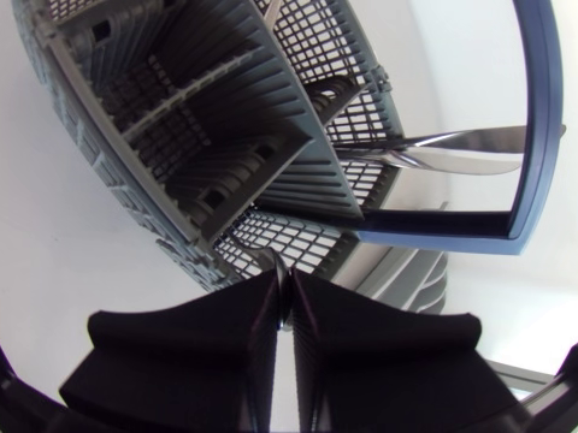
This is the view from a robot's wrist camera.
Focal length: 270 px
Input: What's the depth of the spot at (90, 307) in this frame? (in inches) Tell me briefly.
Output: Approximately 6.1 inches.
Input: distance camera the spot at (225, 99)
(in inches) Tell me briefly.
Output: 5.6 inches, roughly.
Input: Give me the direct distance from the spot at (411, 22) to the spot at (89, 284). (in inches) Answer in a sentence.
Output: It's about 27.1 inches.
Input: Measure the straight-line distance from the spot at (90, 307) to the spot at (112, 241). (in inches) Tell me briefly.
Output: About 2.2 inches, straight-line.
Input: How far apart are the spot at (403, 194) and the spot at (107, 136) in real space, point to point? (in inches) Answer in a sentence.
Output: The distance is about 18.0 inches.
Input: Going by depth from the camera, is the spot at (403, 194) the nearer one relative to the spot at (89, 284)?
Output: No
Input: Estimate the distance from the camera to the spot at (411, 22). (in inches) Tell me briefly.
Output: About 17.4 inches.
